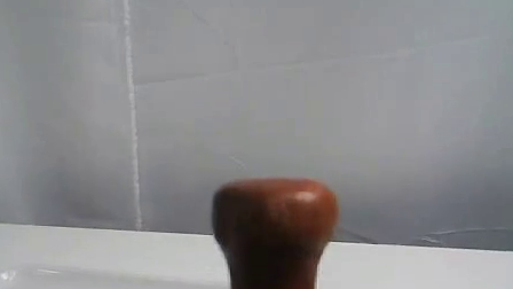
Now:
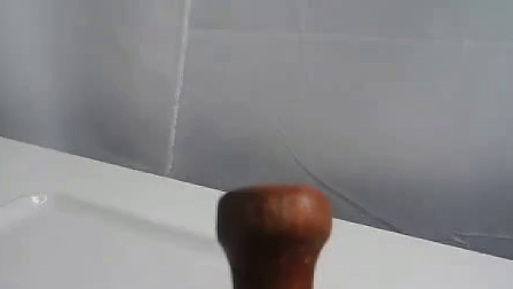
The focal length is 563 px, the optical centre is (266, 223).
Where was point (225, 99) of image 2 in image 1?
[181, 145]
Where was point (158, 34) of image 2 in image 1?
[105, 95]
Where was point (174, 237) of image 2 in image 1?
[148, 288]
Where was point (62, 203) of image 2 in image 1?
[32, 274]
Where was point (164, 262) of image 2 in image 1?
out of view
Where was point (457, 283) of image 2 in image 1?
[435, 282]
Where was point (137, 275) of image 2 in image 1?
out of view
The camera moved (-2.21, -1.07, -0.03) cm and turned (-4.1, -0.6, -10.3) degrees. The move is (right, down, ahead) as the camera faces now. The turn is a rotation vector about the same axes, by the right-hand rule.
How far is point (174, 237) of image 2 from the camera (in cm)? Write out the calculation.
Same point in image 1: (148, 288)
Lens distortion: small
With the camera's turn undone = (148, 288) rotated by (4.1, 0.6, 10.3) degrees = (149, 226)
Shift in x = 149 − 174 = -25 px
Pixels from centre = 149 − 266 = -117 px
Depth = (focal length × move right − pixels from centre × move ahead) ÷ shift = (563 × (-2.21) − (-117) × (-0.03)) ÷ (-25) = (-1244.23 − 3.51) ÷ (-25) = -1247.74 ÷ (-25) = 49.9 cm
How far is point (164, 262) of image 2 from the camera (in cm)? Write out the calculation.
Same point in image 1: out of view, so can't triangulate
Depth by eye ≈ 46.5 cm
